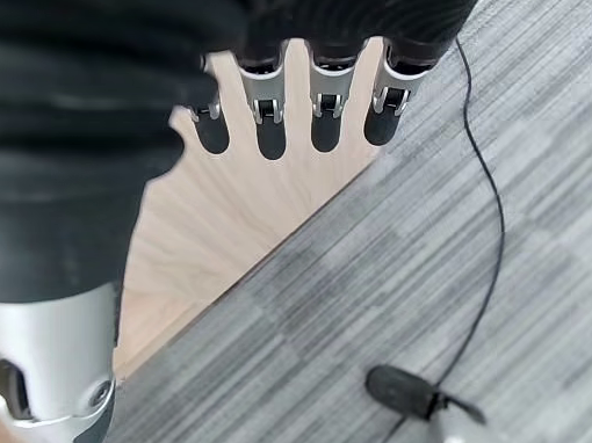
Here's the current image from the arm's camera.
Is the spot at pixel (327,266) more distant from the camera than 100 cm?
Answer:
nope
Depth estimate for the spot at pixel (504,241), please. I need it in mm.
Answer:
around 663 mm
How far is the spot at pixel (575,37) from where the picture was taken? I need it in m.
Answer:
around 0.751 m
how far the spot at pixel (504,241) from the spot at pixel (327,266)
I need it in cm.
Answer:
around 29.5 cm
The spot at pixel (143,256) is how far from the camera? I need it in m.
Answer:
around 0.361 m
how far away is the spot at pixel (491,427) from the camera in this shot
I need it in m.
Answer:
around 0.590 m
